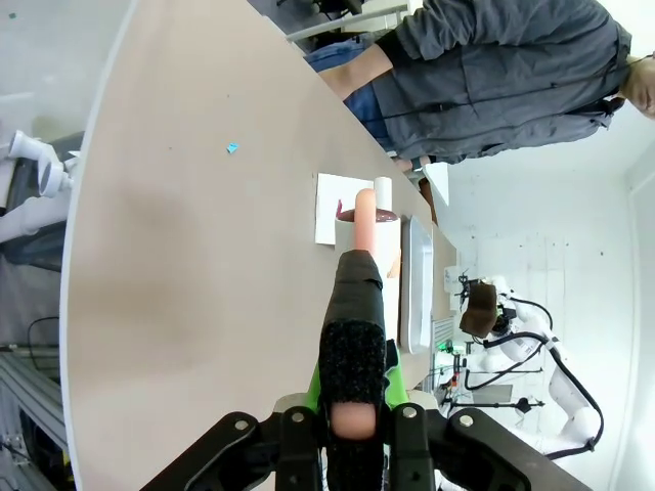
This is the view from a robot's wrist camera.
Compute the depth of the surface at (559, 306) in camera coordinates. Its depth is about 3.53 metres.
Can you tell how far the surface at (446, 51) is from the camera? About 0.63 metres from the camera.
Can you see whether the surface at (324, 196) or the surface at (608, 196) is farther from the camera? The surface at (608, 196) is the more distant one.
